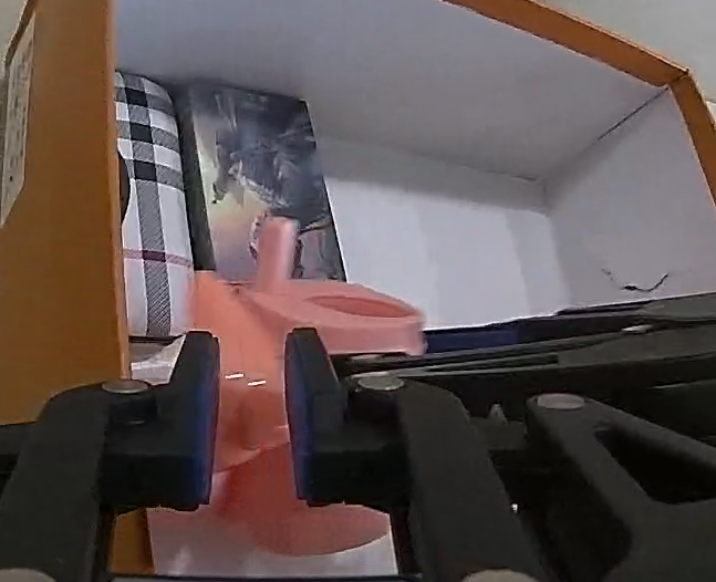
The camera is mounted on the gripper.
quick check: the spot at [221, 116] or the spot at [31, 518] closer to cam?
The closer one is the spot at [31, 518].
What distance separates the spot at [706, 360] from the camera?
Somewhere near 15.7 centimeters.
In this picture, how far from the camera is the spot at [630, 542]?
Its depth is about 7.2 centimeters.
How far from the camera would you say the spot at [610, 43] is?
Estimated at 32.6 centimeters.
